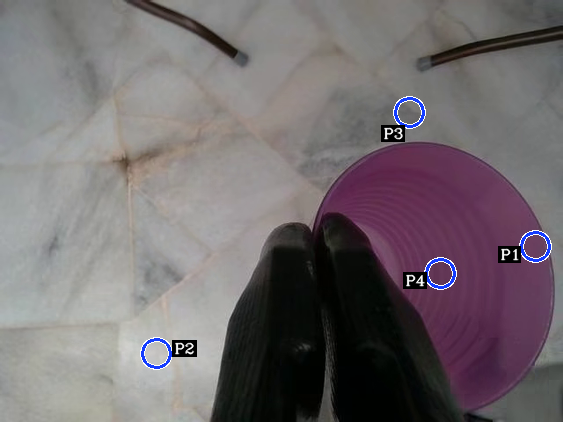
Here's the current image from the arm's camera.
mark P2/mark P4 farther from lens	mark P2
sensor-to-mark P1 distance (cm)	10.9
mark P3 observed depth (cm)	73.6
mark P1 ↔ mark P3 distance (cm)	68.6
